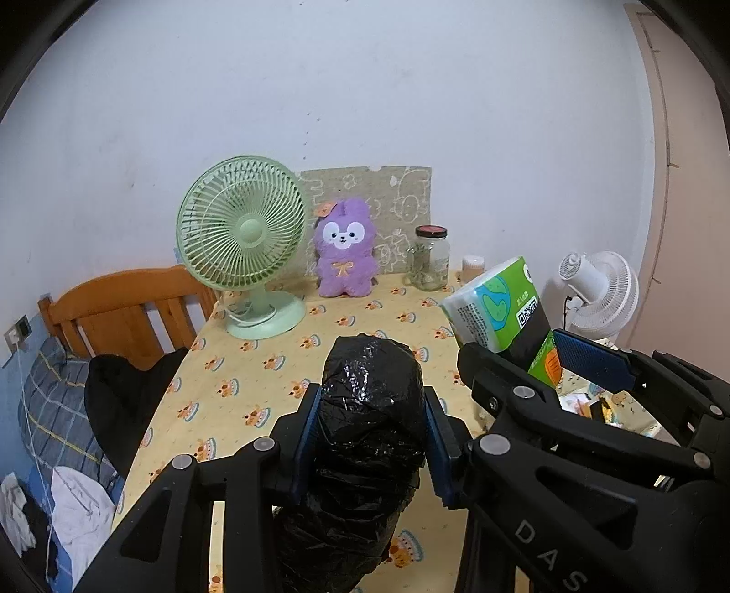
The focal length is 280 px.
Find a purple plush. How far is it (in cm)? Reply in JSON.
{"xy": [346, 233], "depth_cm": 58.5}
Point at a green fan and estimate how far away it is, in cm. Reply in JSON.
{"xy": [242, 215], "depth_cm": 35.5}
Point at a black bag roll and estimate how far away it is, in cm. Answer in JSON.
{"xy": [333, 538], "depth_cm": 7.7}
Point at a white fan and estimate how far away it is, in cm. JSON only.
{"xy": [604, 283], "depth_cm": 60.6}
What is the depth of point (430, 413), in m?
0.095
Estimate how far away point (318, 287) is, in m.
0.682
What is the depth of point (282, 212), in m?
0.398
